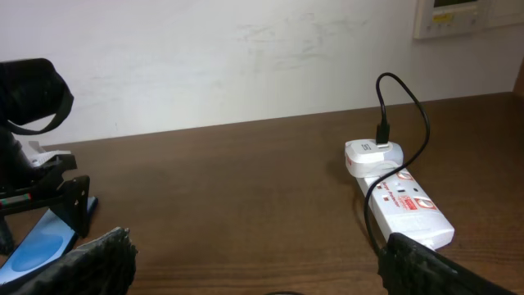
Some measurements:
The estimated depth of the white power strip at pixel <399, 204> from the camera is 30.0 cm.
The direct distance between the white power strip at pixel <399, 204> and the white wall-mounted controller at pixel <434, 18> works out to 41.4 cm.
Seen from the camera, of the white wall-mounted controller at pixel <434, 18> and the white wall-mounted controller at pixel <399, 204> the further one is the white wall-mounted controller at pixel <434, 18>.
